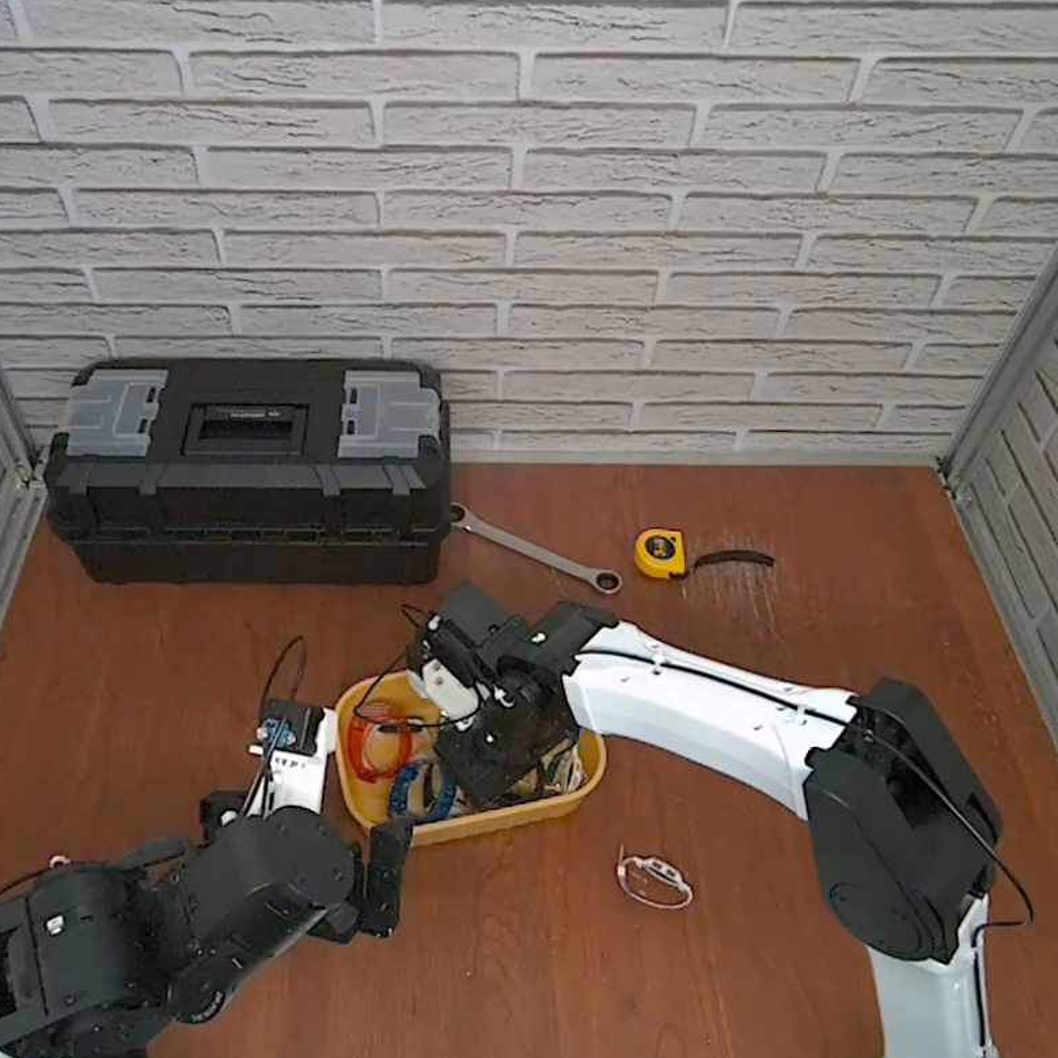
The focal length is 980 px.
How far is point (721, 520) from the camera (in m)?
1.18
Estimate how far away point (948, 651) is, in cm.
106.1
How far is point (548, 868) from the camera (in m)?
0.91
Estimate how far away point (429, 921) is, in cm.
87.7
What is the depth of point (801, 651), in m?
1.06
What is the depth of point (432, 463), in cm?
99.9
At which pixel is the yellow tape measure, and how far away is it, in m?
(659, 552), 1.109 m
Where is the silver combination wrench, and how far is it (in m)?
(607, 581), 1.110 m
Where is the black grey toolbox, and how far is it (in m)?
(268, 470), 0.976 m
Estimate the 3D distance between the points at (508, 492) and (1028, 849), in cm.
65.7
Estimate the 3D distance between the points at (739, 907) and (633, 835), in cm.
11.1
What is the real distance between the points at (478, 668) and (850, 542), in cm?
63.3
